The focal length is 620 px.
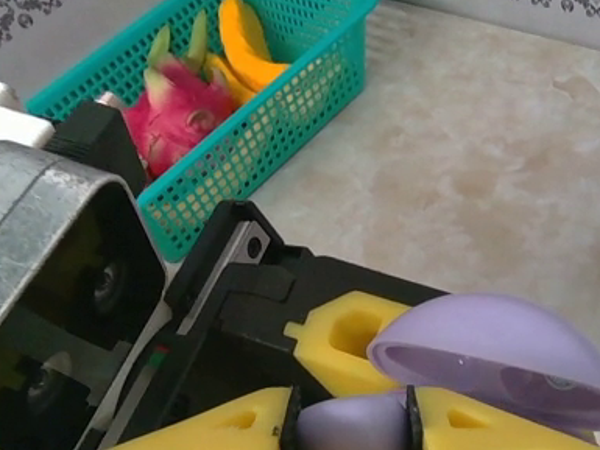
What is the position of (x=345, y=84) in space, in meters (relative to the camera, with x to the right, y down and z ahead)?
(0.046, -0.143, 0.618)

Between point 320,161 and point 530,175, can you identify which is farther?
point 320,161

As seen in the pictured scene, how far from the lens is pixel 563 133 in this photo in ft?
1.702

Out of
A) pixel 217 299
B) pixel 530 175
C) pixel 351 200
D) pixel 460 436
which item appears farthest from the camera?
pixel 351 200

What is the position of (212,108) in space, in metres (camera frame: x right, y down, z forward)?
(-0.082, -0.111, 0.585)

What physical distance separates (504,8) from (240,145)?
31.9 centimetres

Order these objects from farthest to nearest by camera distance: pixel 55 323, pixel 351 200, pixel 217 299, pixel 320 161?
pixel 320 161
pixel 351 200
pixel 217 299
pixel 55 323

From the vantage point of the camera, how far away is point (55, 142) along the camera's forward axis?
11.1 centimetres

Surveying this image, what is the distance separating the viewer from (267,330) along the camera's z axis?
0.139 metres

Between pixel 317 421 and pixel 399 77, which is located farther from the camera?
pixel 399 77

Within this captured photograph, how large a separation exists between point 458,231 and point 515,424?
0.433 meters

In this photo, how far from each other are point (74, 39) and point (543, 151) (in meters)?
0.495

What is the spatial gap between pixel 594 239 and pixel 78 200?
43.6cm

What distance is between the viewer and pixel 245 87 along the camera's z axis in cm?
65.2

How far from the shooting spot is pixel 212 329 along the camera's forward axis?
0.143 meters

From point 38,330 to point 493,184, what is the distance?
469 millimetres

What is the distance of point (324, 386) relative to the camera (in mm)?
137

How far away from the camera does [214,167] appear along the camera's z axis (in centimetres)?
54.2

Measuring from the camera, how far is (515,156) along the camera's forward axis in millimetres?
522

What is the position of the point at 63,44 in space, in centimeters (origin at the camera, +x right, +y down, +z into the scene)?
(-25.0, -19.2, 65.9)

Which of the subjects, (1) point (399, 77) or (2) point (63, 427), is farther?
(1) point (399, 77)

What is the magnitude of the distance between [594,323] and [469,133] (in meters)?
0.219

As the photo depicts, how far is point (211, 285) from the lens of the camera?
159mm
